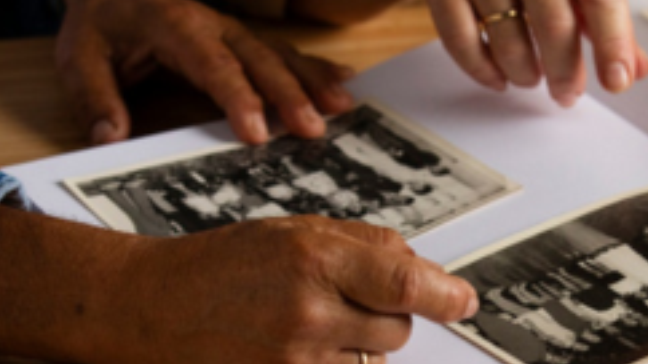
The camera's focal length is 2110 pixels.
[INFO] the photograph on album page located at (301, 183) depth value (m): 0.77
[INFO] the surface at (496, 212) depth value (m): 0.75
[INFO] the surface at (78, 49) depth value (m): 0.85
[INFO] the surface at (360, 124) depth value (m): 0.81
